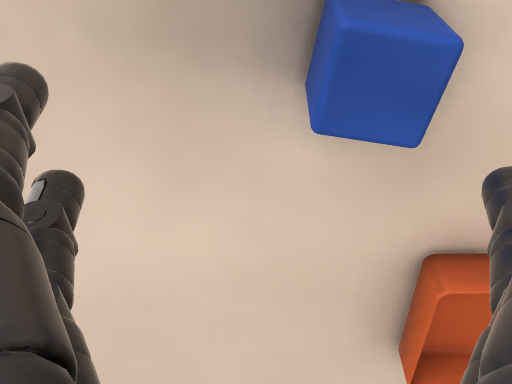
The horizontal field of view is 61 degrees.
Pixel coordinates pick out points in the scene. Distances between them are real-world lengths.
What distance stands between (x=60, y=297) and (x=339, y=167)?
0.188m

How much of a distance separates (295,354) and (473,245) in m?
0.179

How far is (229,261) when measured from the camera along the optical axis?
312 mm

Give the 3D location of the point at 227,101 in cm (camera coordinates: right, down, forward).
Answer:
(-1.5, -4.9, 23.5)

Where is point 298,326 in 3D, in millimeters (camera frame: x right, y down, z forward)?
(35, 111, 357)

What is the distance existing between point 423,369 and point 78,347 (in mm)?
333

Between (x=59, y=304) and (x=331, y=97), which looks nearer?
(x=59, y=304)

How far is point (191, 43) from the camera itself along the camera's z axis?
0.709 feet

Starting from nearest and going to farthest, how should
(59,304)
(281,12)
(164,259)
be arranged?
(59,304)
(281,12)
(164,259)

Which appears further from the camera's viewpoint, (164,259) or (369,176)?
(164,259)

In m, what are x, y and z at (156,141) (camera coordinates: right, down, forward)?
(-0.058, -0.029, 0.252)

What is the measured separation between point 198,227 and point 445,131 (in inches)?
6.44

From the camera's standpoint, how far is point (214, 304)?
343mm

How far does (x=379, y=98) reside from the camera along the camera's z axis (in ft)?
0.581

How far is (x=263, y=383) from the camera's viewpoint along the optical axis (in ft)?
1.361

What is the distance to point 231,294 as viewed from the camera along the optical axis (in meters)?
0.335

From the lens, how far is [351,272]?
31.5 centimetres

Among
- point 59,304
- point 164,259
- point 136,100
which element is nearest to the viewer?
point 59,304

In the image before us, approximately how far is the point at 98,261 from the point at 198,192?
0.103m

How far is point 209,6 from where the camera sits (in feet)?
0.673

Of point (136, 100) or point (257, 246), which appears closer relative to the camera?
point (136, 100)

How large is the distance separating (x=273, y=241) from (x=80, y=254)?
14.0 cm

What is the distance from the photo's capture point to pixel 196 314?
1.154 ft
